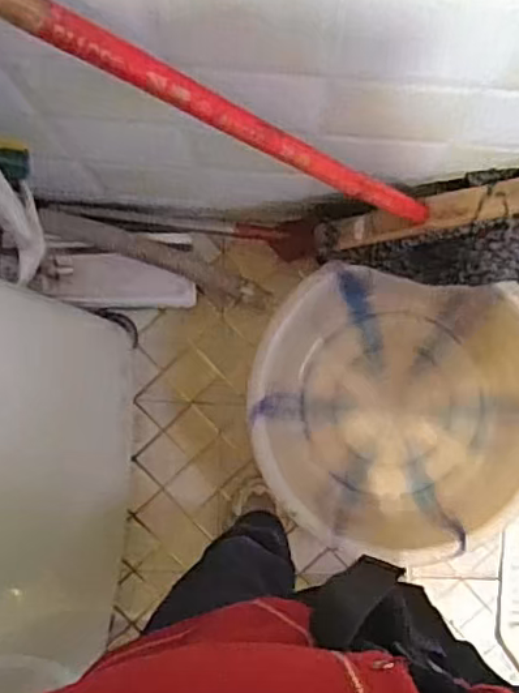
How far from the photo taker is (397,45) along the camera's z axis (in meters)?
0.686

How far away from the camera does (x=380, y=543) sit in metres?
1.140

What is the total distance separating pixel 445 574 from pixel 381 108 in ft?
2.618

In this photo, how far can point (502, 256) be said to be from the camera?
3.158ft

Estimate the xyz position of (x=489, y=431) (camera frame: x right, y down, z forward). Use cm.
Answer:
(40.1, 15.0, 124.6)

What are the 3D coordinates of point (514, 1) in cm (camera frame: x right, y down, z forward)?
(19.2, -24.4, 60.8)

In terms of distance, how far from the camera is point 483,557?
4.061 feet

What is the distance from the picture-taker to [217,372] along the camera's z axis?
4.184 ft

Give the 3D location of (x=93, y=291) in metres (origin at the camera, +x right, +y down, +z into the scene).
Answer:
(-0.255, -0.071, 1.218)

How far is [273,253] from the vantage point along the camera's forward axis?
1.242 metres

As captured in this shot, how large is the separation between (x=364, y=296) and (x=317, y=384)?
16.0 centimetres

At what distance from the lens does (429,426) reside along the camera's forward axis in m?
1.265

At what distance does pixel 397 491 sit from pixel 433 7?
2.687 feet

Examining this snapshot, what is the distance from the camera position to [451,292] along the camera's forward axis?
1.245m

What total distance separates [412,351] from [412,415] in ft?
0.358

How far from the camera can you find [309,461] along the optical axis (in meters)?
1.250
